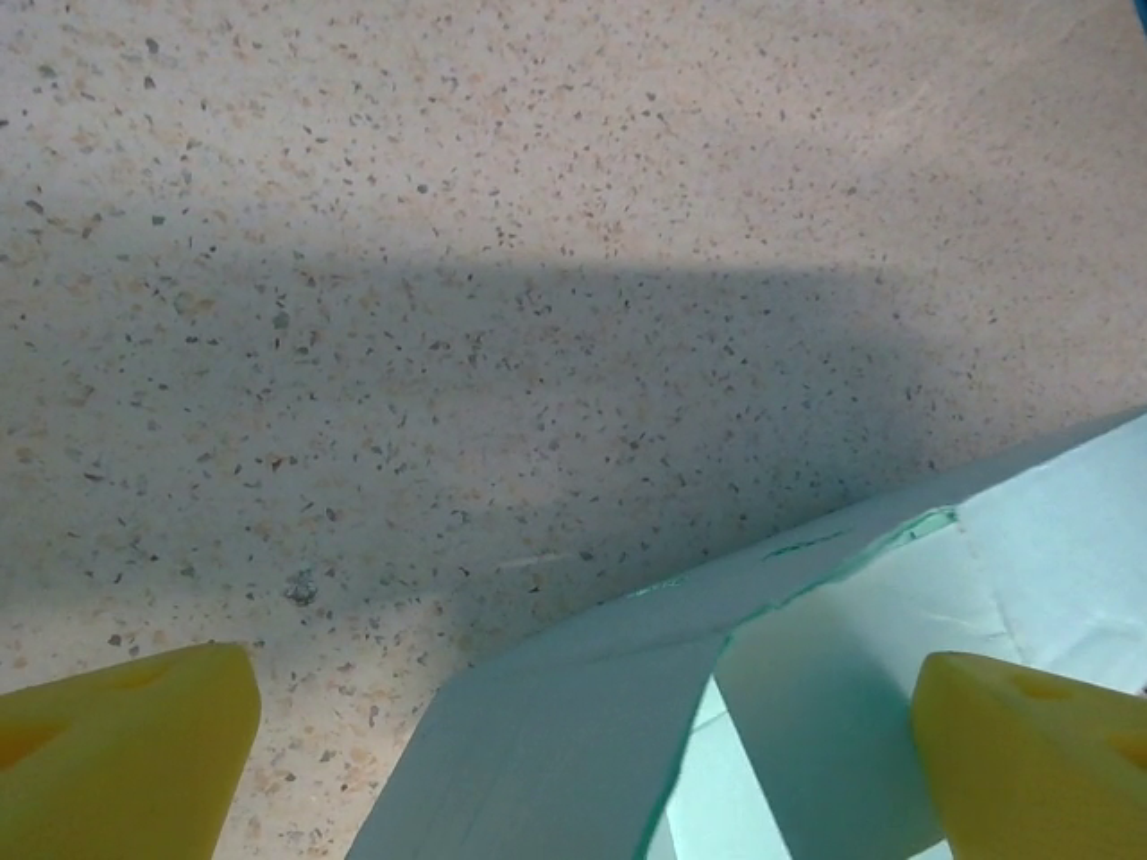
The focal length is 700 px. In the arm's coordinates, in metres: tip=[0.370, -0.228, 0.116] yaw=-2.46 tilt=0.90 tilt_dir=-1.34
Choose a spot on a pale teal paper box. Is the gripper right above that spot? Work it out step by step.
Pale teal paper box: pixel (534, 769)
Where the gripper would land: (582, 685)
Gap right in the picture ≈ -0.002 m
Gap up in the picture ≈ -0.012 m
Picture right, in the arm's axes = (cos(yaw), sin(yaw)) = (cos(-2.46), sin(-2.46)) = (-0.777, -0.630)
Picture up, in the arm's axes = (-sin(yaw), cos(yaw)) = (0.630, -0.777)
Move = gap right × picture right + gap up × picture up = -0.002 × (-0.777, -0.630) + (-0.012) × (0.630, -0.777) = (-0.006, 0.011) m
New position = tip + move = (0.370, -0.228) + (-0.006, 0.011) = (0.364, -0.217) m
Distance to move = √((-0.006)² + 0.011²) = 0.013 m
Lined up (within 0.02 m)? 0.013 < 0.02, so yes
